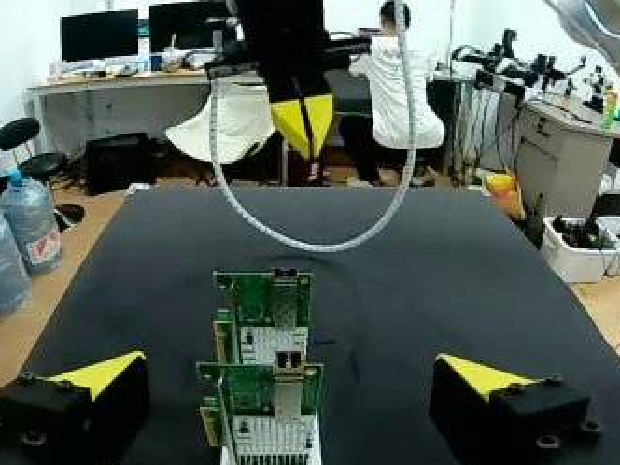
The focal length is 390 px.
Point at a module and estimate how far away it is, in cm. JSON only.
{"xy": [264, 324], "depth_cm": 27.1}
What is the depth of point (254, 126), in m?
2.060
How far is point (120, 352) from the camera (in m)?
0.366
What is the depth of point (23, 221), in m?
1.464
